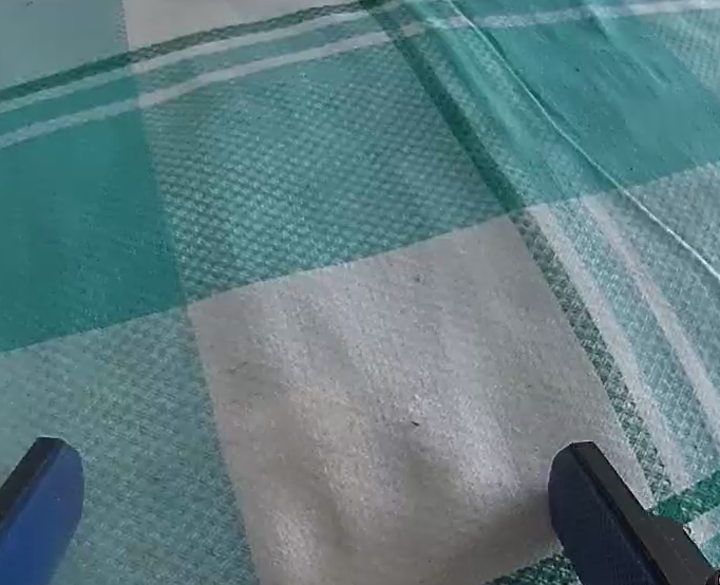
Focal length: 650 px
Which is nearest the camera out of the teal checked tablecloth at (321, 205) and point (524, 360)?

Point (524, 360)

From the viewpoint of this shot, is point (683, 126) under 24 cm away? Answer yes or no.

Yes

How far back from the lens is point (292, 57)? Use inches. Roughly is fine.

About 7 in

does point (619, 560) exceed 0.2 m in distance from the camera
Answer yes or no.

No

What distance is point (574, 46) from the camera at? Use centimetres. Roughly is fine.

About 20 cm

